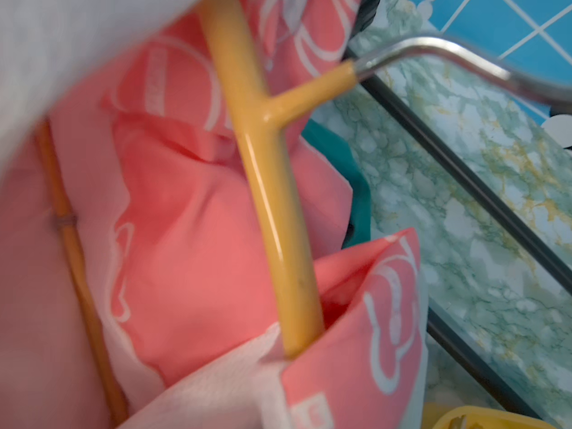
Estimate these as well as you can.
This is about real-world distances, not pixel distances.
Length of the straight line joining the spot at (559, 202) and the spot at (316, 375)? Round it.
Around 55cm.

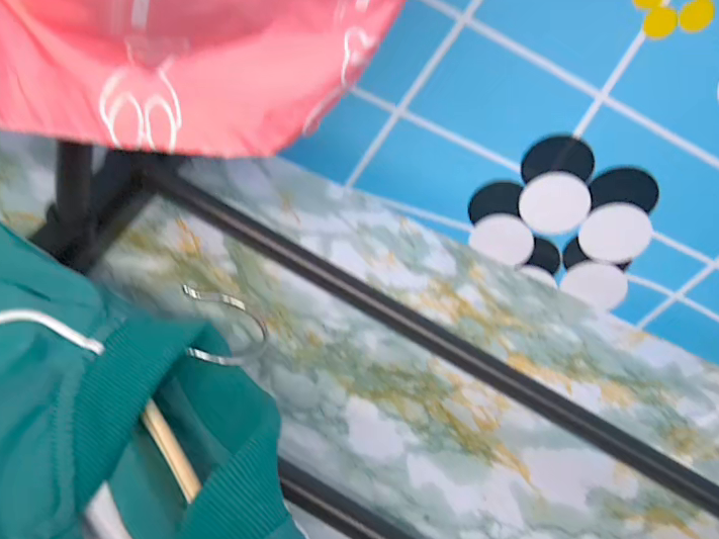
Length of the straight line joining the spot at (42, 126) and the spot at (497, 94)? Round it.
Around 38cm.

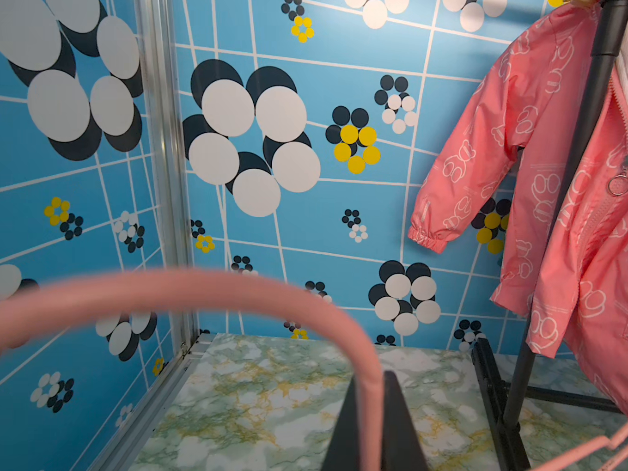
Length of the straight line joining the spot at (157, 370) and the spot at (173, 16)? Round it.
Around 60cm.

